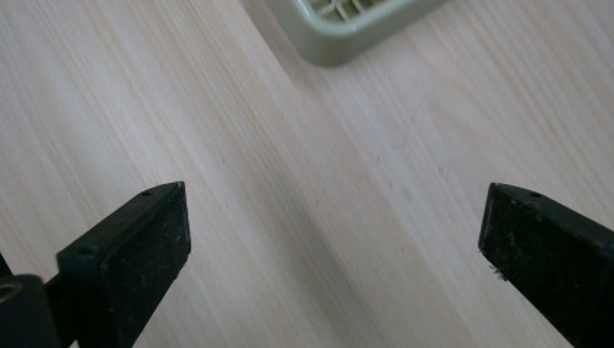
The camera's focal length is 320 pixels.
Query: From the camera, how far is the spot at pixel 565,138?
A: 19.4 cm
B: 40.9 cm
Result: A
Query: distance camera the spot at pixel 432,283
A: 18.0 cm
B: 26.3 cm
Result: A
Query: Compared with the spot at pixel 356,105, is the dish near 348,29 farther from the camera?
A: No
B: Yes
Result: A
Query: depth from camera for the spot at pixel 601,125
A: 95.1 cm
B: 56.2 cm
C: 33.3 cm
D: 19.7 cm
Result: D
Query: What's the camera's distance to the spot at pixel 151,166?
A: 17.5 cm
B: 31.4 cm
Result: A
